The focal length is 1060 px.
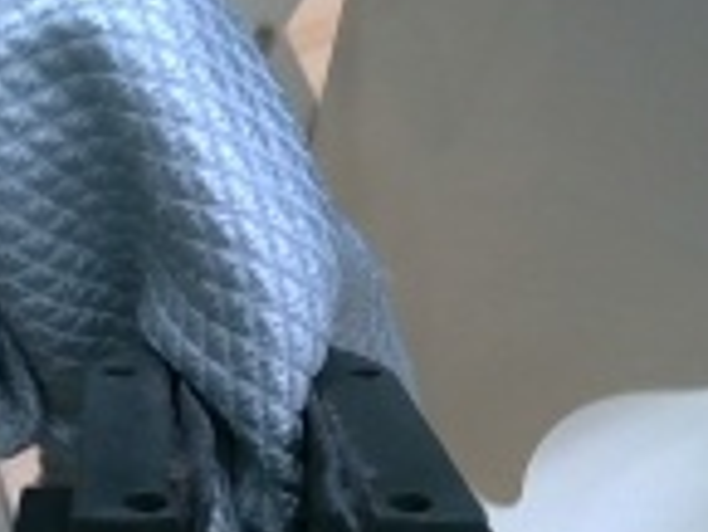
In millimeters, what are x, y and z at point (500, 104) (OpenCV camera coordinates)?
(22, -25, 179)

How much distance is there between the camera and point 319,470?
0.289 feet

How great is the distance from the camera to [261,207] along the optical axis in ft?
0.320

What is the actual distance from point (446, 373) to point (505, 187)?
43mm

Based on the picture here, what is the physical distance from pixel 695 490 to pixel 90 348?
8.03 inches

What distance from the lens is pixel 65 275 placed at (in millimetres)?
107

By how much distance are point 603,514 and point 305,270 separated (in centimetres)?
18.7

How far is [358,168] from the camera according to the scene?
0.203 metres

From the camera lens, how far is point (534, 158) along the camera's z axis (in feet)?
0.590

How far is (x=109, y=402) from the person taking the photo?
0.295 ft

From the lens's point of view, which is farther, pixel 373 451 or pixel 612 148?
pixel 612 148

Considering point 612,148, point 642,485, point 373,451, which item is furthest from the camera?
point 642,485

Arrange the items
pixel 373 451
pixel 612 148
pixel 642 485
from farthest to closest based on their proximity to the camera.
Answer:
pixel 642 485 → pixel 612 148 → pixel 373 451

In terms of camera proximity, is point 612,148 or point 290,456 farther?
point 612,148

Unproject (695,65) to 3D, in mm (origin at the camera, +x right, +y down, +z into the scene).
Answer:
(45, -27, 159)

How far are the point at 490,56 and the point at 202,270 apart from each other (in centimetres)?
9.3

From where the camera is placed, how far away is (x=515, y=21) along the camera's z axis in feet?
0.562

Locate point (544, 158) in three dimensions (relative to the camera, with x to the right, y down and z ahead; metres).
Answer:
(0.029, -0.016, 0.179)

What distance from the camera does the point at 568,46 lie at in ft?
0.551

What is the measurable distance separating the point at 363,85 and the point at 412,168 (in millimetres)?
17

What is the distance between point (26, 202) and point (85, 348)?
0.054 ft

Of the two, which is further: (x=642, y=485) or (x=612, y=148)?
(x=642, y=485)

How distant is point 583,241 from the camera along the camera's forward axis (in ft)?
0.595
